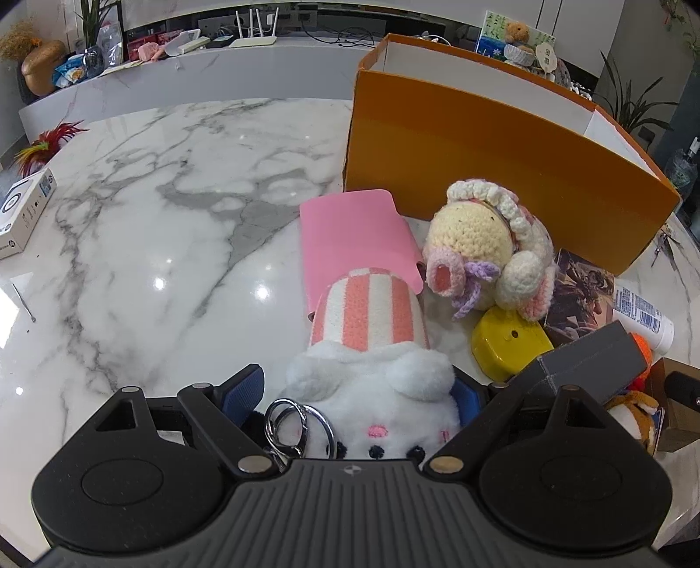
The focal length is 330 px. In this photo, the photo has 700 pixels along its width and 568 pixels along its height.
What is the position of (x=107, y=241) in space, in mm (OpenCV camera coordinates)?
(-214, -44, 224)

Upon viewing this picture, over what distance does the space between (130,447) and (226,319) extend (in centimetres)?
14.3

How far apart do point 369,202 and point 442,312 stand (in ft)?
0.312

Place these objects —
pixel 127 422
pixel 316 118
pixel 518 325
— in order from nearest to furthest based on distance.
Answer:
pixel 127 422 → pixel 518 325 → pixel 316 118

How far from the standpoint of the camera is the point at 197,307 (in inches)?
7.77

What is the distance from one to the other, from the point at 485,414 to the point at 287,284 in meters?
0.163

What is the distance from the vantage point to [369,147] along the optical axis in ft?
0.724

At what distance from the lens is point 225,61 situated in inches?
41.34

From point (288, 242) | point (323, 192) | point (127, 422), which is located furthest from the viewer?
point (323, 192)

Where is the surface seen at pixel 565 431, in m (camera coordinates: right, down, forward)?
(0.053, 0.035, 0.063)

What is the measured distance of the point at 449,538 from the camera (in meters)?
0.041

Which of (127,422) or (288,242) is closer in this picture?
(127,422)

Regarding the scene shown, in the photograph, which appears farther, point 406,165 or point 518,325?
point 406,165

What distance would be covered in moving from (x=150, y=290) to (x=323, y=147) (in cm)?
22.7

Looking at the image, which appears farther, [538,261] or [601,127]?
[601,127]

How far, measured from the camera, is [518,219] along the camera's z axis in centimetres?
16.6

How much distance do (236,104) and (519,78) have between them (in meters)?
0.386

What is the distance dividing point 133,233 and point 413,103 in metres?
0.244

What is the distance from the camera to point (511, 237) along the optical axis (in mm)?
173

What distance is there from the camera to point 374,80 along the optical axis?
0.179 metres

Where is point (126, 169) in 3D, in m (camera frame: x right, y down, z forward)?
(-0.259, -0.140, 0.289)

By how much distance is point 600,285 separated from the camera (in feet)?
0.672

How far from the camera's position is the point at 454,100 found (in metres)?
0.177
